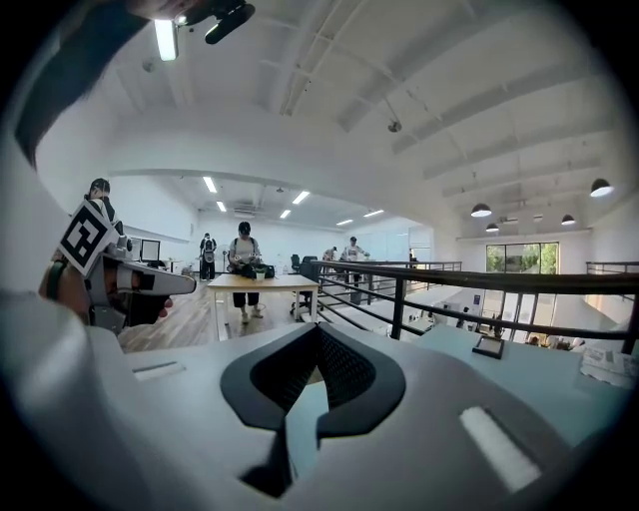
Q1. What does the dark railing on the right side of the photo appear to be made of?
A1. The railing appears to be made of metal.

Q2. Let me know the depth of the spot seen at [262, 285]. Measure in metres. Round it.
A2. 1.4 metres

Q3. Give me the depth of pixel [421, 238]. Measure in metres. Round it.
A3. 4.2 metres

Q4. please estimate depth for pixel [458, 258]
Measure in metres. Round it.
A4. 4.9 metres

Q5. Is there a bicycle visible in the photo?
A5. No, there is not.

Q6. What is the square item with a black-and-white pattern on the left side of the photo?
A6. It is a printed fiducial marker.

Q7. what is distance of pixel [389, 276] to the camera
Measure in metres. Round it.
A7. 1.0 metres

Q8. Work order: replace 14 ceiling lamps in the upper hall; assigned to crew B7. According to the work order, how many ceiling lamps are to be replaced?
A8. 14 ceiling lamps

